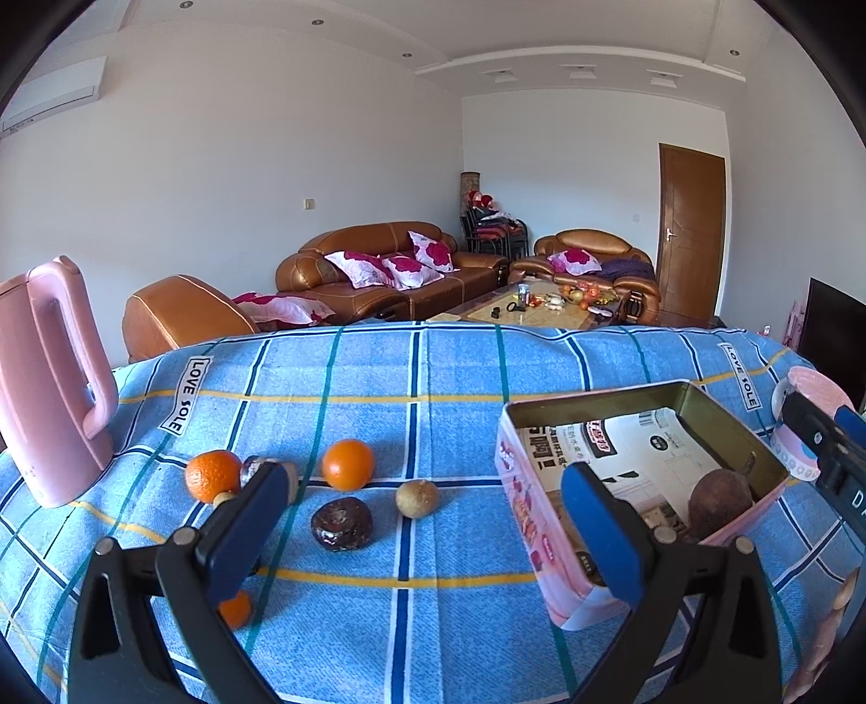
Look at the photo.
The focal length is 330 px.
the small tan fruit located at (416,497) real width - 2.6 centimeters
